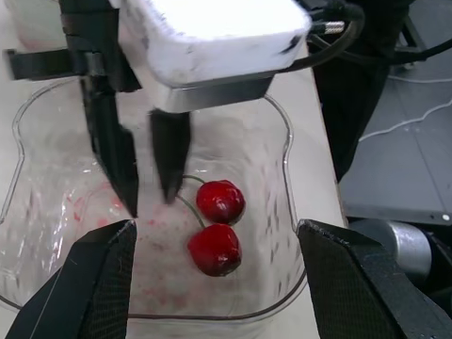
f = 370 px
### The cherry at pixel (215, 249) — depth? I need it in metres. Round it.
0.22 metres

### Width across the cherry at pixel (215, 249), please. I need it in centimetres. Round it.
3 centimetres

